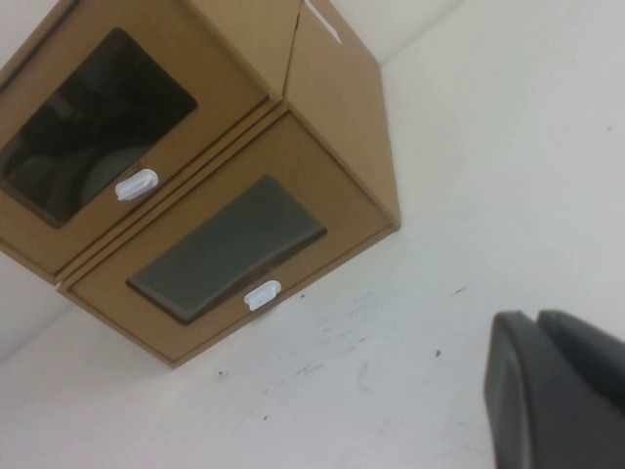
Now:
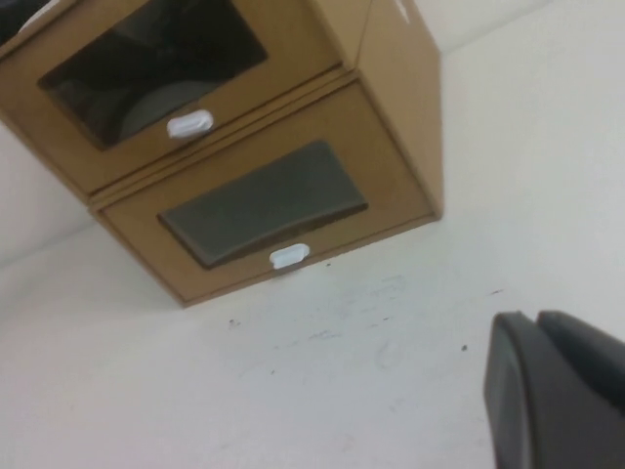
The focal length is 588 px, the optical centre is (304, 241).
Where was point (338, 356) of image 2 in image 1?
[322, 386]
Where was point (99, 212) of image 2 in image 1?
[68, 290]
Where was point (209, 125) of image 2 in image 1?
[155, 182]
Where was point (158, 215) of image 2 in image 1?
[127, 281]
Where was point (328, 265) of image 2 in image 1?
[302, 296]
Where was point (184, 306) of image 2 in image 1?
[172, 367]
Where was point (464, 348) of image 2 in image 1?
[438, 353]
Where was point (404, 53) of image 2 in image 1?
[338, 77]
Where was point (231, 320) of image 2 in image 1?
[220, 372]
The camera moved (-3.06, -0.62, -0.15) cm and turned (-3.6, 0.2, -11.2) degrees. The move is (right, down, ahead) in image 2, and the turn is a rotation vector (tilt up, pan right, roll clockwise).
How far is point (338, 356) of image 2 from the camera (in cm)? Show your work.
In image 1: (322, 386)
Lens distortion: small
With the camera's turn undone = (322, 386) rotated by (3.6, -0.2, 11.2) degrees = (295, 348)
Shift in x = 295 - 338 = -43 px
Pixels from centre = 295 - 304 = -9 px
Depth = (focal length * move right - pixels from centre * move ahead) / shift = (588 * (-3.06) - (-9) * (-0.15)) / (-43) = (-1799.28 - 1.35) / (-43) = -1800.63 / (-43) = 41.9 cm
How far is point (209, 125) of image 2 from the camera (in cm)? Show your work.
In image 1: (155, 182)
Lens distortion: small
With the camera's turn undone = (155, 182) rotated by (3.6, -0.2, 11.2) degrees = (169, 116)
Shift in x = 169 - 209 = -40 px
Pixels from centre = 169 - 304 = -135 px
Depth = (focal length * move right - pixels from centre * move ahead) / shift = (588 * (-3.06) - (-135) * (-0.15)) / (-40) = (-1799.28 - 20.25) / (-40) = -1819.53 / (-40) = 45.5 cm
